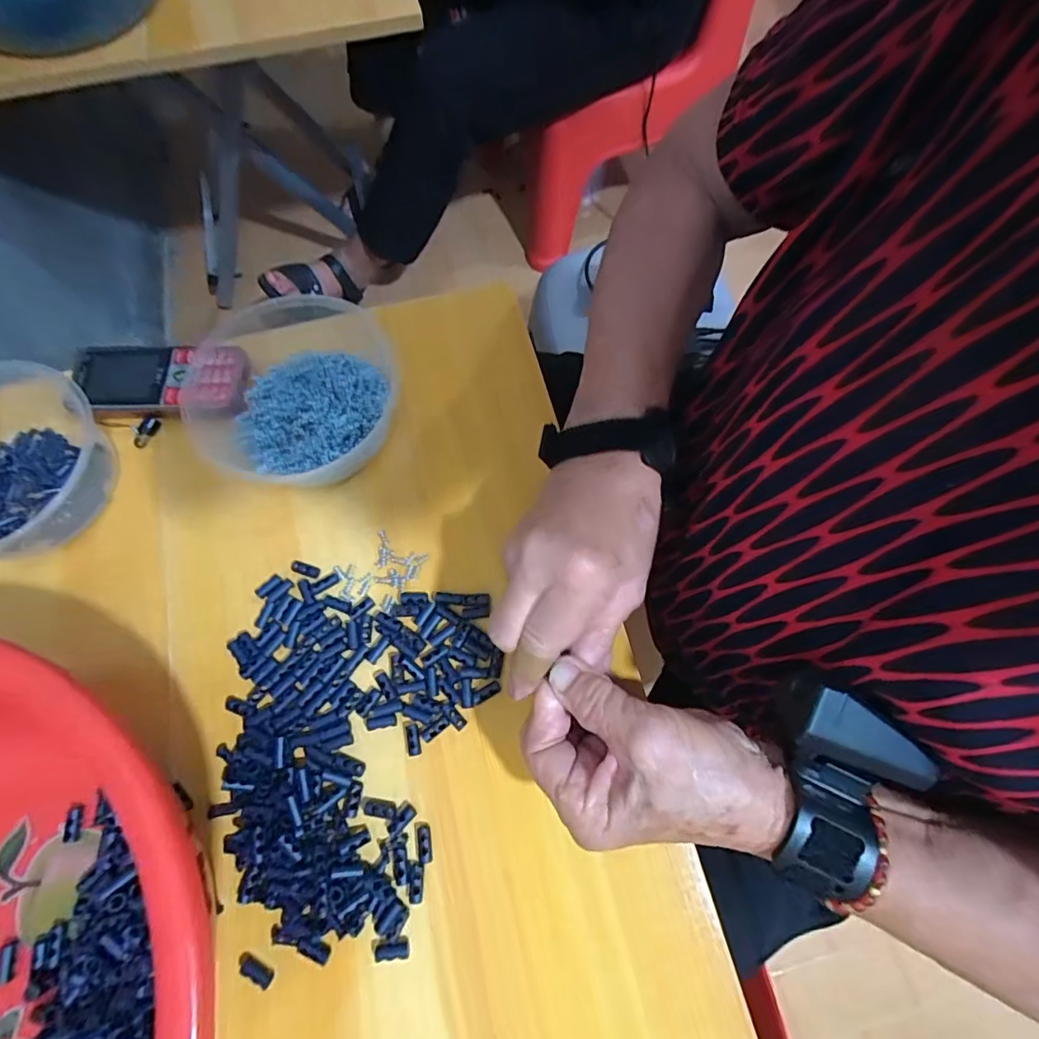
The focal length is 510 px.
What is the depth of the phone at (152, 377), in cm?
39.1
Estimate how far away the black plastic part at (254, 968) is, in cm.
28.0
